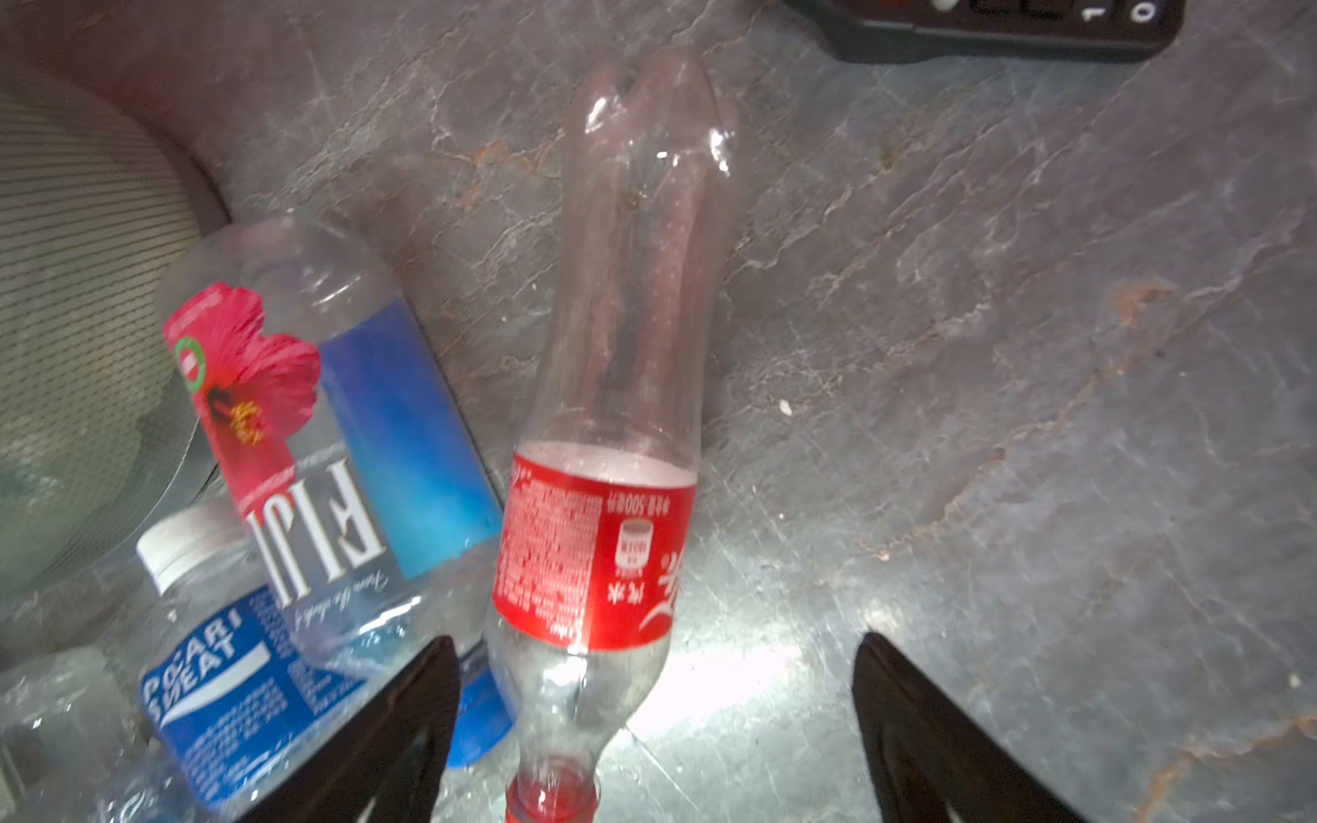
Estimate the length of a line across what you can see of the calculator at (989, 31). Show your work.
Physical size: about 12.0 cm
Endpoints: (823, 31), (1178, 31)
Apparent size = 1178 - 823 = 355 px
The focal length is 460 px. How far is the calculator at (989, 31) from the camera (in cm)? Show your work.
Depth = focal length * physical size / apparent size = 460 * 12.0 / 355 = 15.5 cm
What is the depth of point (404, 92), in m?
0.203
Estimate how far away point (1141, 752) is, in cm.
16.7
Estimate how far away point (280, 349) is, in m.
0.140
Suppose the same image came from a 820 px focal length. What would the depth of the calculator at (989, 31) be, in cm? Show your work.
Depth = focal length * physical size / apparent size = 820 * 12.0 / 355 = 27.7 cm
